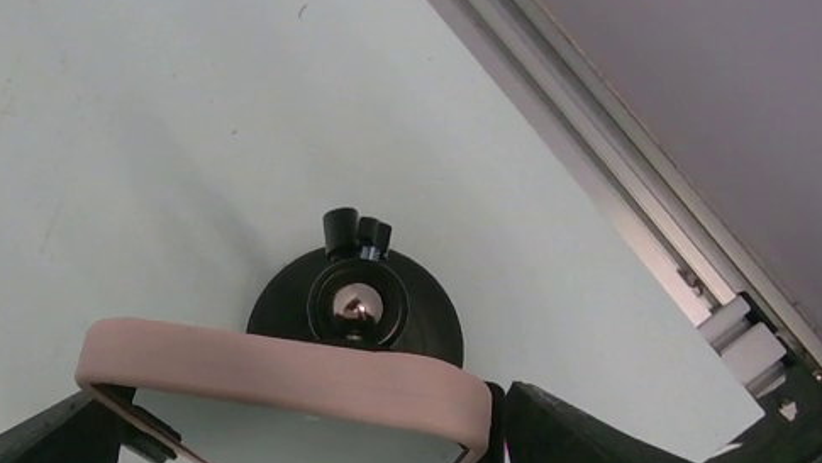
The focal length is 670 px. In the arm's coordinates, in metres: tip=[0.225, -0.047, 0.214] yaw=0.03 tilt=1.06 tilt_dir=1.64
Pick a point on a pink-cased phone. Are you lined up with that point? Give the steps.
Pink-cased phone: at (275, 389)
Spot straight below the gripper: (310, 400)
Offset right in the picture ≈ -0.003 m
Offset up in the picture ≈ 0.000 m
Picture right, in the arm's axes = (cos(yaw), sin(yaw)) = (cos(0.03), sin(0.03)) = (1.000, 0.030)
Picture up, in the arm's axes = (-sin(yaw), cos(yaw)) = (-0.030, 1.000)
Move = offset right · picture right + offset up · picture up = -0.003 · (1.000, 0.030) + 0.000 · (-0.030, 1.000) = (-0.003, 0.000) m
Target = tip + move = (0.225, -0.047) + (-0.003, 0.000) = (0.222, -0.047) m
Distance to move = √((-0.003)² + 0.000²) = 0.003 m
Lined up (within 0.02 m)? 0.003 < 0.02, so yes
